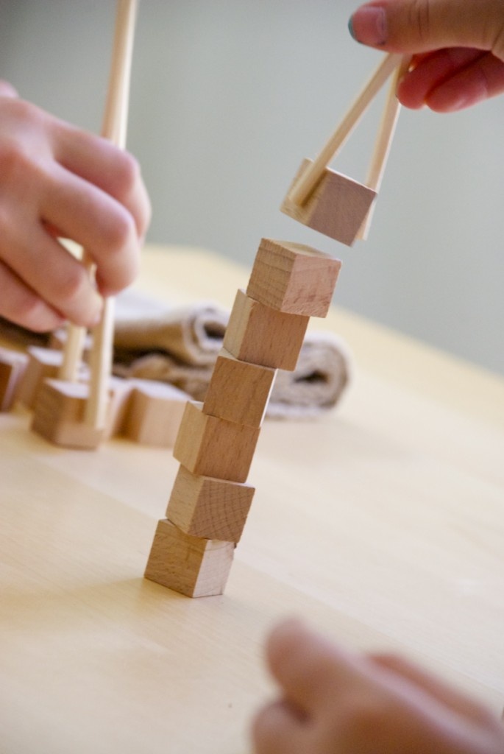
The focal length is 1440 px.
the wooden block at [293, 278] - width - 2.3 centimetres
